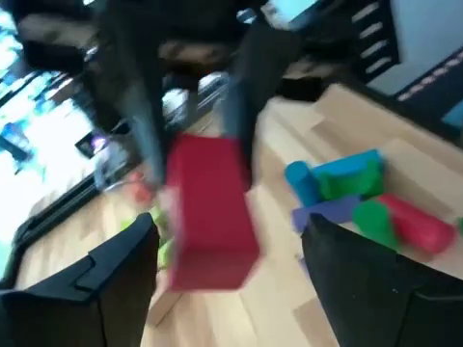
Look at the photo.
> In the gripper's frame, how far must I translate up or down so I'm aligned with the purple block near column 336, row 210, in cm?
9.3 cm down
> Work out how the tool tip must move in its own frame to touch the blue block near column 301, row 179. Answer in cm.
9.5 cm to the right, 6.0 cm down, 21.1 cm forward
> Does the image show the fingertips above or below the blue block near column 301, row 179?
below
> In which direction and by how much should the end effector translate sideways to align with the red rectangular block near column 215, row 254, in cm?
0.5 cm to the left
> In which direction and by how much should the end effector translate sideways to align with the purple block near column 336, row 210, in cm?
13.4 cm to the right
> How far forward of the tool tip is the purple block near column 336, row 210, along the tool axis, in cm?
around 20.5 cm
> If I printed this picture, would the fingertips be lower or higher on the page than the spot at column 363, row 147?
lower
